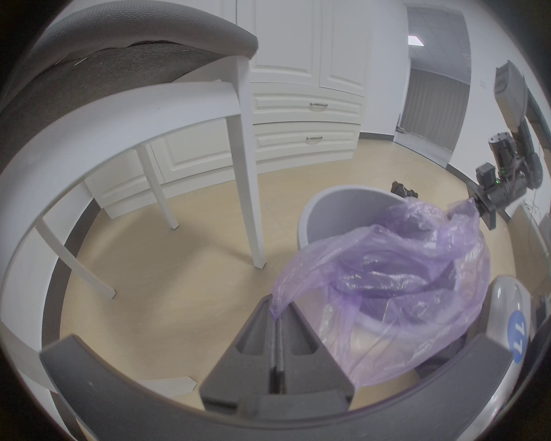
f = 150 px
Compute the depth of the spot at (374, 129) in camera coordinates.

155.9 centimeters

How far into the scene is the spot at (191, 207), counting from the camera?

58.9 centimeters

What's the z-distance of the spot at (348, 96) from the camera?

63.8 centimeters

Find the depth of the spot at (174, 257).

40.2 centimeters

